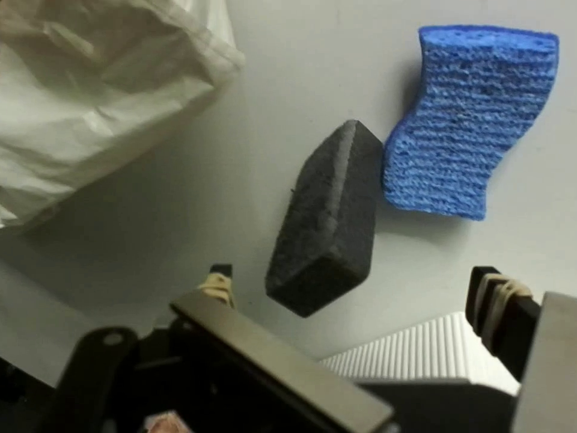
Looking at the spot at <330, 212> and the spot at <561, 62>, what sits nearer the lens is the spot at <330, 212>.
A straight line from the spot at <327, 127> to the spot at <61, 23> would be 17.0 centimeters long.
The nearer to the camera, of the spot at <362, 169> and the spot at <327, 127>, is the spot at <362, 169>.
